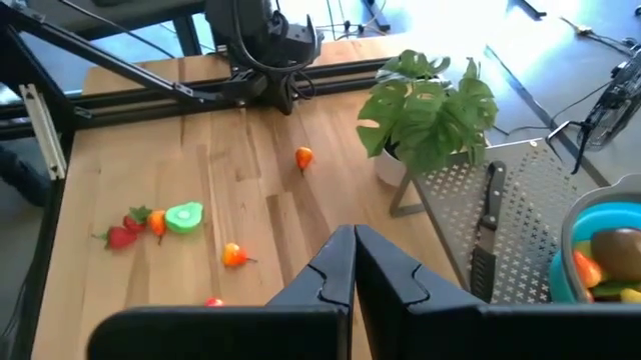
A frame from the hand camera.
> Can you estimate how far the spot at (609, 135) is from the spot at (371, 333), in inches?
approximately 81.3 inches
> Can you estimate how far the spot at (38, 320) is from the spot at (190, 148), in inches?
approximately 12.5 inches
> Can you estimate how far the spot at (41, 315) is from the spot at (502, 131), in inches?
approximately 80.3 inches
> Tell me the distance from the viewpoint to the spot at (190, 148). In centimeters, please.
approximately 58.3 centimeters
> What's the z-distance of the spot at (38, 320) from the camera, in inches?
approximately 16.1 inches
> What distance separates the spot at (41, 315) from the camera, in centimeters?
approximately 41.3 centimeters
